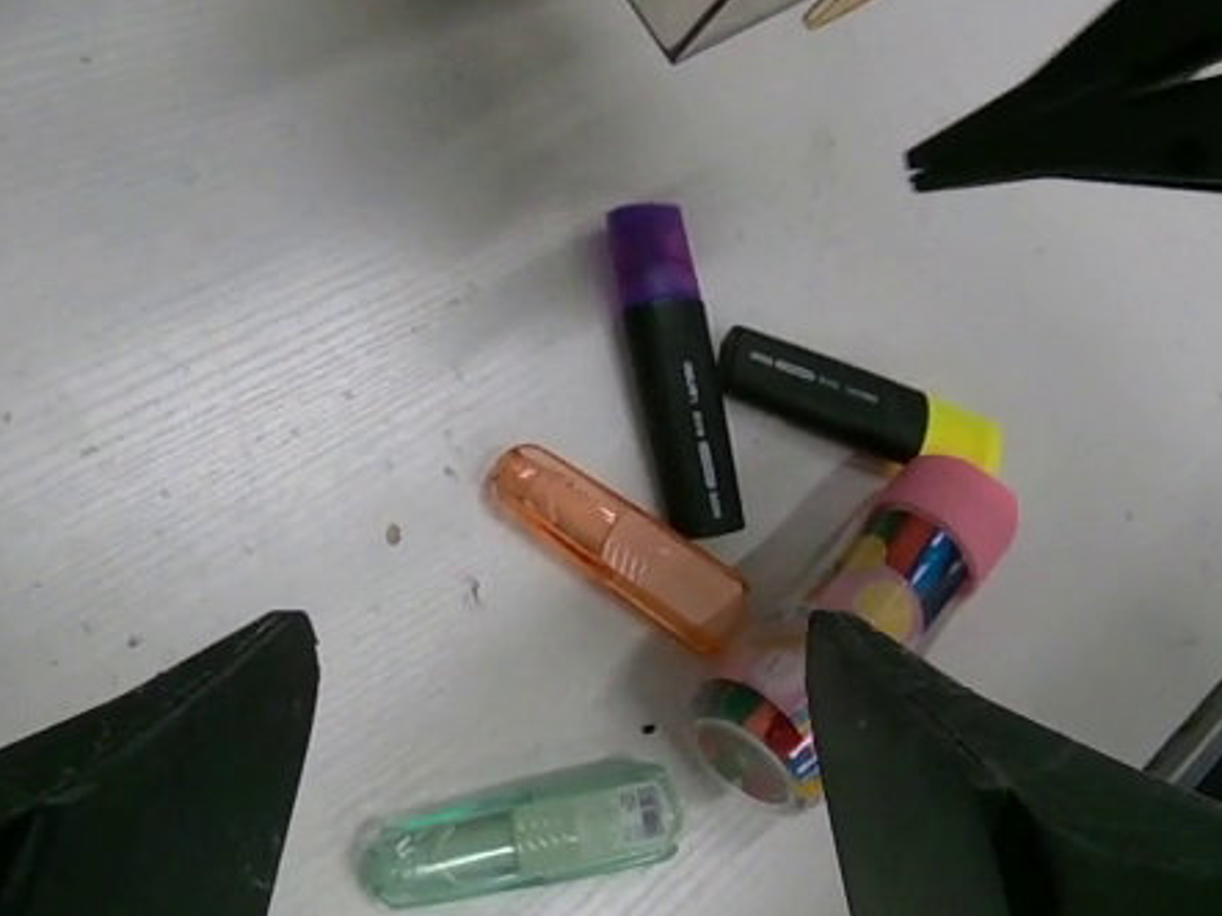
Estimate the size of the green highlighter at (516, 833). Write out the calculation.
True size ≈ 8.6 cm
Edge pixels: (360, 865), (677, 802)
Size in pixels = √((677 - 360)² + (865 - 802)²) = 323 px
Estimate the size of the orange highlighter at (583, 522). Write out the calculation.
True size ≈ 8.4 cm
Edge pixels: (498, 464), (738, 627)
Size in pixels = √((738 - 498)² + (627 - 464)²) = 290 px
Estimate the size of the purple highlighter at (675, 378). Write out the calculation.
True size ≈ 10.4 cm
Edge pixels: (641, 206), (707, 536)
Size in pixels = √((707 - 641)² + (536 - 206)²) = 337 px
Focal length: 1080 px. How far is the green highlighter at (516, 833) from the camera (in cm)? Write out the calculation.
Depth = focal length · true size / size in pixels = 1080 · 8.6 / 323 = 28.8 cm
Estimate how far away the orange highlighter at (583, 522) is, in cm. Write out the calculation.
Depth = focal length · true size / size in pixels = 1080 · 8.4 / 290 = 31.3 cm
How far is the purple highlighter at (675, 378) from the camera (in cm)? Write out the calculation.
Depth = focal length · true size / size in pixels = 1080 · 10.4 / 337 = 33.3 cm
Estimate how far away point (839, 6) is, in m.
0.261
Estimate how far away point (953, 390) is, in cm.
39.2
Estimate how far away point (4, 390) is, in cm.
26.2
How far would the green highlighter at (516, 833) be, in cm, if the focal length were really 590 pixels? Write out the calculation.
Depth = focal length · true size / size in pixels = 590 · 8.6 / 323 = 15.7 cm
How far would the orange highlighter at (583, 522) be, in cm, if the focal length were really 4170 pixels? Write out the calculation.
Depth = focal length · true size / size in pixels = 4170 · 8.4 / 290 = 120.8 cm
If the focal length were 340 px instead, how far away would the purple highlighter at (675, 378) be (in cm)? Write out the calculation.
Depth = focal length · true size / size in pixels = 340 · 10.4 / 337 = 10.5 cm
